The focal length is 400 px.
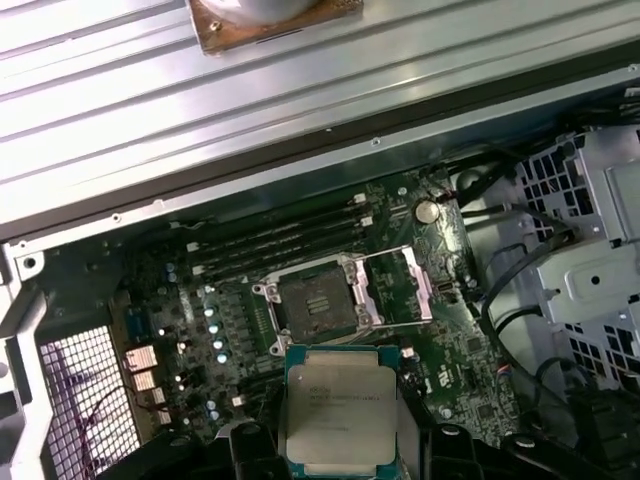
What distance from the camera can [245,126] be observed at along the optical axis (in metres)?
0.374

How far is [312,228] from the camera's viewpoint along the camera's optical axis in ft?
1.138

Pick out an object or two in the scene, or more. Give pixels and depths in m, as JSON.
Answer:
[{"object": "cpu", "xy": [337, 405], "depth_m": 0.154}, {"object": "socket", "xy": [314, 303], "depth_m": 0.345}]

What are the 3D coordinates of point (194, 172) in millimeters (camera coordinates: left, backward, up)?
(63, -199, 37)

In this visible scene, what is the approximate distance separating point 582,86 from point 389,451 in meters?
0.199

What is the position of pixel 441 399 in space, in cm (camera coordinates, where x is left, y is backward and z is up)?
(-10.7, -34.3, -13.4)

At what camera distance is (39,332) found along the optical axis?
233mm

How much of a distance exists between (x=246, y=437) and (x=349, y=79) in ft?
1.130

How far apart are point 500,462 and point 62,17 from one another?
19.26 inches

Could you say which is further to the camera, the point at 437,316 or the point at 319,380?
the point at 437,316

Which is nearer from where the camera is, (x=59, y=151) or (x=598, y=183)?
(x=598, y=183)

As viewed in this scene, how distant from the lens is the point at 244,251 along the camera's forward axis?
1.140ft

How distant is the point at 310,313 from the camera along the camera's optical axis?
345 millimetres

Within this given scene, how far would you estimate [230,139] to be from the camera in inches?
14.73

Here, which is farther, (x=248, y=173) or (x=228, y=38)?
(x=228, y=38)

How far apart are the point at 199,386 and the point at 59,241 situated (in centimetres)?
19.3

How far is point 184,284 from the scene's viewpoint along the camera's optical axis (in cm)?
34.8

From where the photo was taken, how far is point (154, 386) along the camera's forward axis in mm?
319
